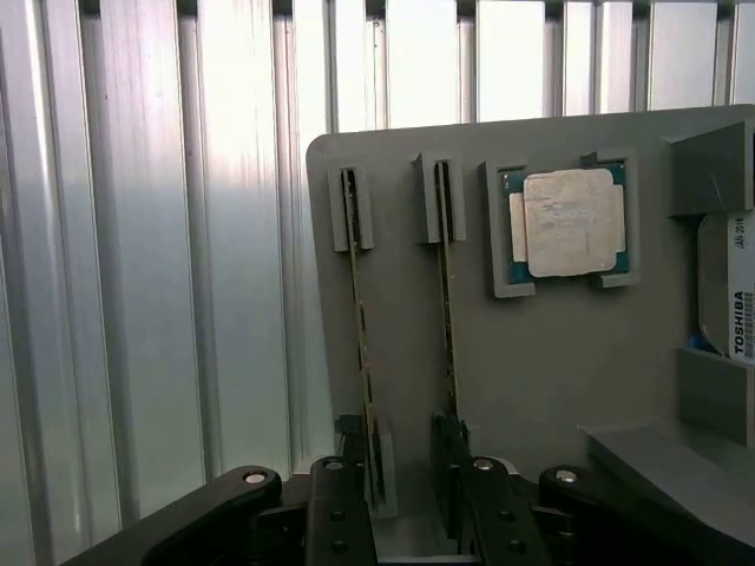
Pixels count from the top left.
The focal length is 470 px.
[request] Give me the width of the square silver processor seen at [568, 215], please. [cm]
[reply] Approximately 4.8 centimetres.
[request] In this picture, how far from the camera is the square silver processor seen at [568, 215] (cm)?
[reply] Approximately 19.1 centimetres.
